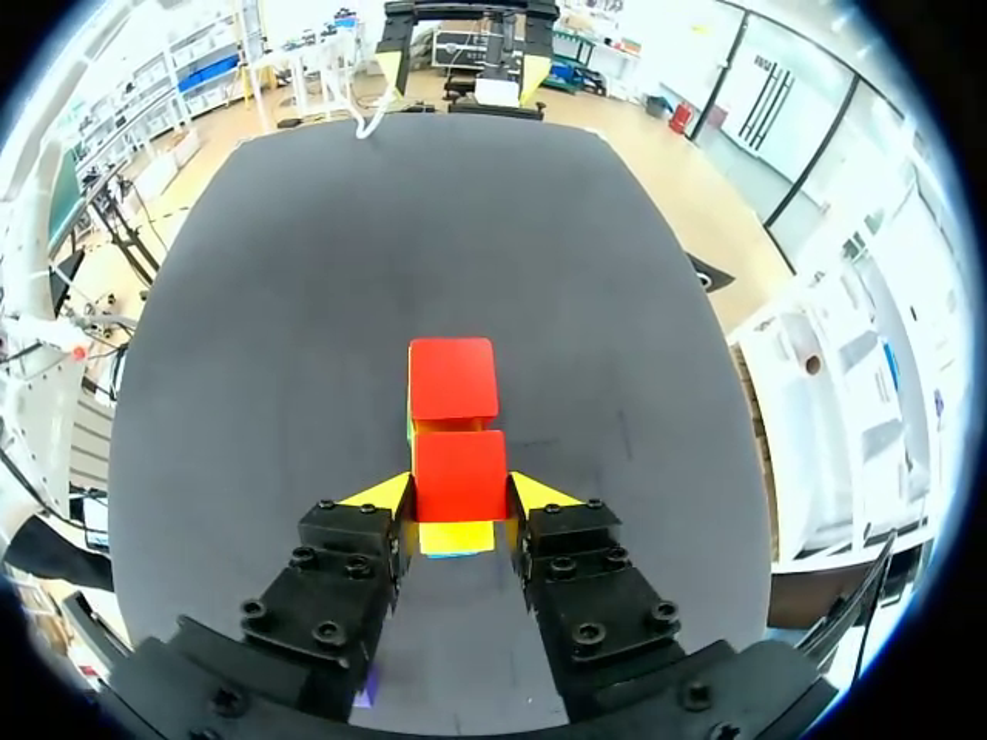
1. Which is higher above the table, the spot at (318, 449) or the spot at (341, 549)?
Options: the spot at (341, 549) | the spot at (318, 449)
the spot at (341, 549)
